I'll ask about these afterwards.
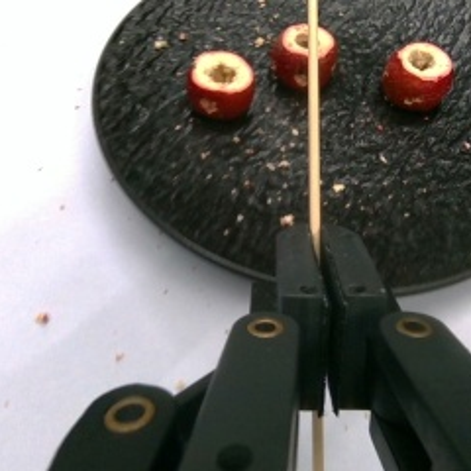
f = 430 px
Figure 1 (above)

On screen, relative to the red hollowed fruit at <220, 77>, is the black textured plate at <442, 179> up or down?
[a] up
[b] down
[b] down
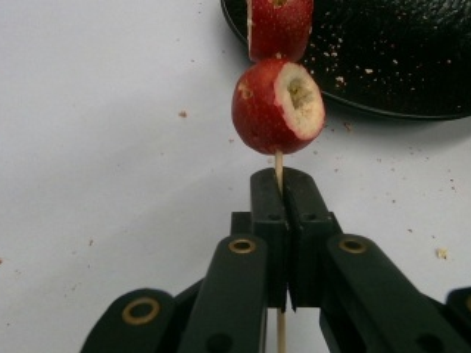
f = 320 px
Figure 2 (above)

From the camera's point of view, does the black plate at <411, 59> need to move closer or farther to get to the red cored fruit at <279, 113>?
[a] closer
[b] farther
[a] closer
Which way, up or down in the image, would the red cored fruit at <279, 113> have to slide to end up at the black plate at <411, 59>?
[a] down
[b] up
[b] up
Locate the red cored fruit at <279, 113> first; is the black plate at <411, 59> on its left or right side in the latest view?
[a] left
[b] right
[b] right
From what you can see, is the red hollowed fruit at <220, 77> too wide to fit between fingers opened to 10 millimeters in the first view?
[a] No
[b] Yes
[b] Yes
